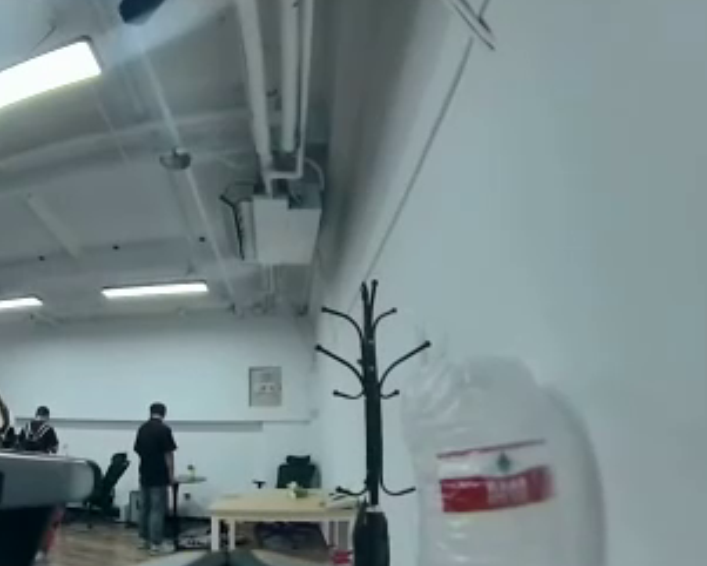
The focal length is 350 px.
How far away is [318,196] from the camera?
2848 mm

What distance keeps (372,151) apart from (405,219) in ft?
2.298

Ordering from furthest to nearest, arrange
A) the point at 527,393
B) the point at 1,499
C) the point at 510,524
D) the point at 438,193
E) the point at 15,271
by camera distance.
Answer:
the point at 15,271
the point at 438,193
the point at 527,393
the point at 510,524
the point at 1,499

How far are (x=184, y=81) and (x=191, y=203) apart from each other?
1.316 m

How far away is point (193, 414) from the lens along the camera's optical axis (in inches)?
170.87

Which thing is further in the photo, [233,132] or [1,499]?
[233,132]

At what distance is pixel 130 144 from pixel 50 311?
3.364 m

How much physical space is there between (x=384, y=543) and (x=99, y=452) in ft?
15.540

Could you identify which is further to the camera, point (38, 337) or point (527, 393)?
point (38, 337)

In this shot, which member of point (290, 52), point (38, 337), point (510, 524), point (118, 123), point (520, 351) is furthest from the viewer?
point (38, 337)

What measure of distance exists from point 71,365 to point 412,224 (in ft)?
16.943

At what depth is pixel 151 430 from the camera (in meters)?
3.026

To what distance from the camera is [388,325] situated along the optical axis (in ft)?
6.078

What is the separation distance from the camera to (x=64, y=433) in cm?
359.5

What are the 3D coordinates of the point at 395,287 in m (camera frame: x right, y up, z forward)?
(0.200, -0.021, 1.757)

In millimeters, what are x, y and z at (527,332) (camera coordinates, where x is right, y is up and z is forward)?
(393, -95, 810)

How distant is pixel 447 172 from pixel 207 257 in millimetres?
3482

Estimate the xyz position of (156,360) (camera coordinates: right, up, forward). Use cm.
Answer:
(-280.8, -104.6, 445.6)

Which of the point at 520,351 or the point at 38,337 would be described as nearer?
the point at 520,351

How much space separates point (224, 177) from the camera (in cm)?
299.2

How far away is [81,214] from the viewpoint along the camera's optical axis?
9.609 feet

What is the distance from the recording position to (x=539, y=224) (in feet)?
2.579

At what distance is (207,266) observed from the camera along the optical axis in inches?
159.69
